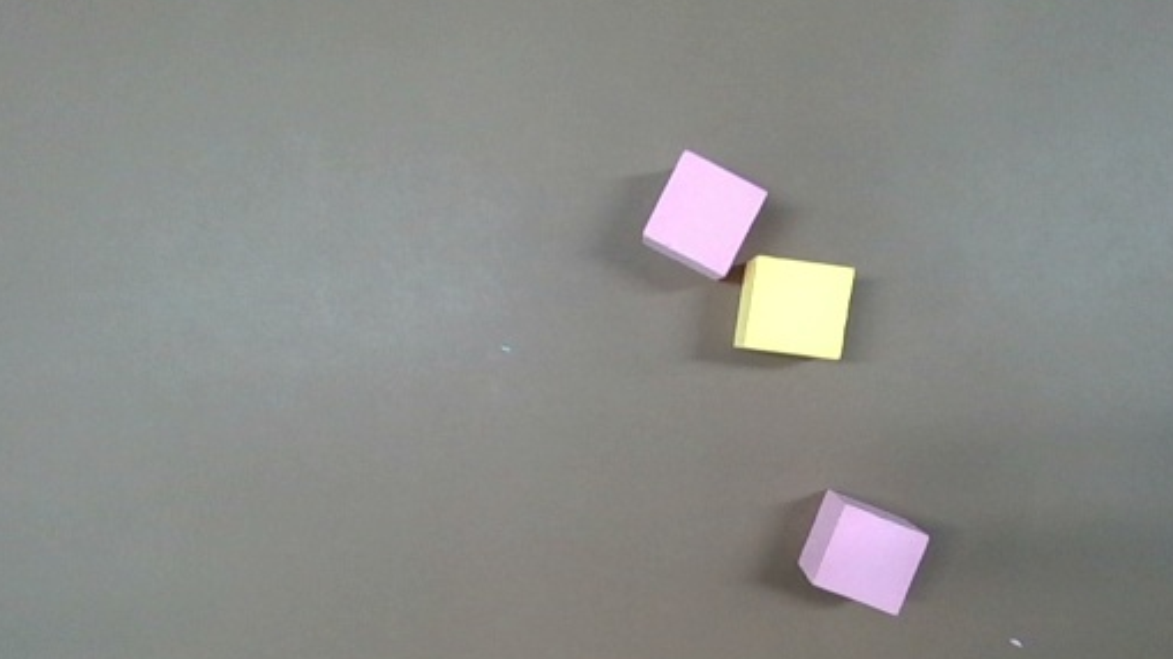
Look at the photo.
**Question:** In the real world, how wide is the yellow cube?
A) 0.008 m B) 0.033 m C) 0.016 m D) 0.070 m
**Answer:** D) 0.070 m

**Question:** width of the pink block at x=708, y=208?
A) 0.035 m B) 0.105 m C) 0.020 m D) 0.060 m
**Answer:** D) 0.060 m

